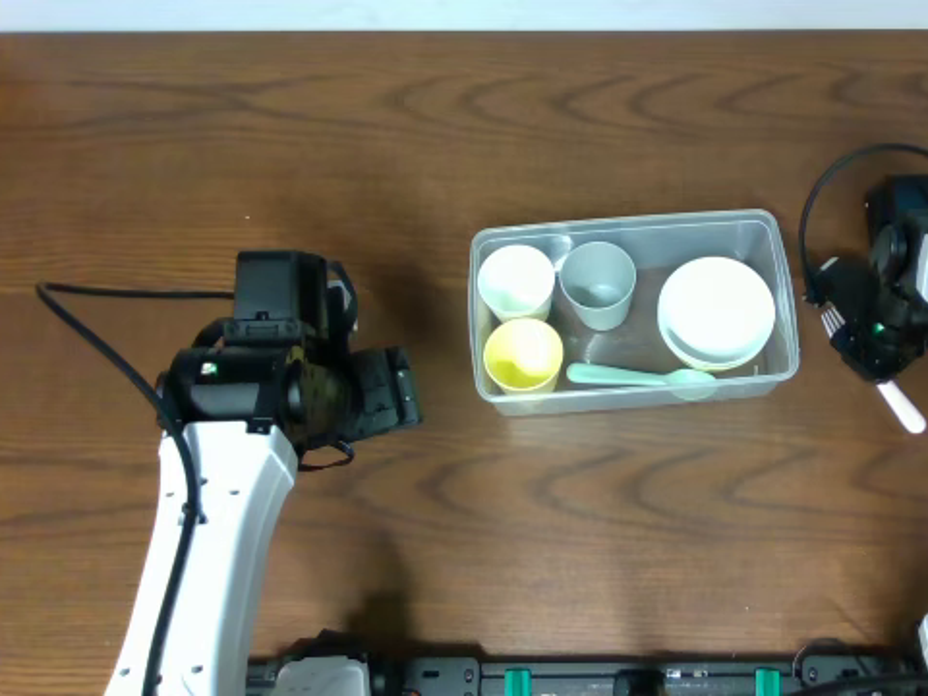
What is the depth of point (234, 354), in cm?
51.9
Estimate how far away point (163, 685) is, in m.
0.408
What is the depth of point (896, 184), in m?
0.776
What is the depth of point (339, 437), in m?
0.685
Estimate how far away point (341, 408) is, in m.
0.640
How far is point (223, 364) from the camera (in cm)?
51.3
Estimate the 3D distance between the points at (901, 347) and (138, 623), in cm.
66.0
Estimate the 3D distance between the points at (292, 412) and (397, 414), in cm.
16.6
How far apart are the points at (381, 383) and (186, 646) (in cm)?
29.3
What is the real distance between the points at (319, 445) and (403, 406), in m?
0.070
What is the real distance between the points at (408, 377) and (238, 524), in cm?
25.9
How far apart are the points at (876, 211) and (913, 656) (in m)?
0.382
